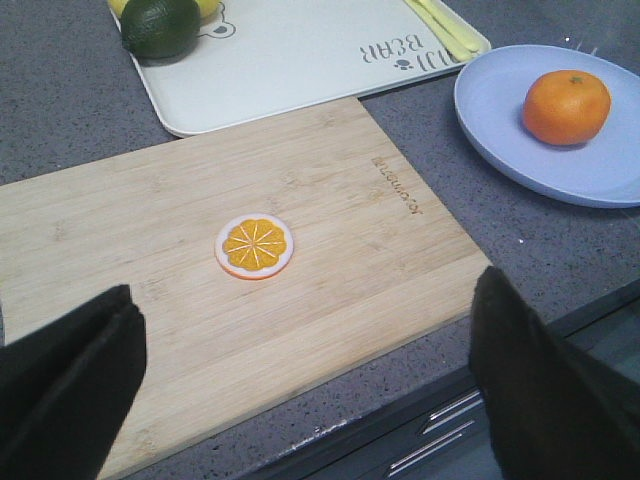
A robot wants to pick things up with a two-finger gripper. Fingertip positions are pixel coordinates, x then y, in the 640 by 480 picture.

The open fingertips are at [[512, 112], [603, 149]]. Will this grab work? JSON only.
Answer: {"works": false, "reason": "slips"}

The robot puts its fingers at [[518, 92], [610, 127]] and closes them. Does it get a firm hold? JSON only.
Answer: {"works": true}

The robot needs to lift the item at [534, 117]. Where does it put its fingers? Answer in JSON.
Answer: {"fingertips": [[517, 91], [611, 133]]}

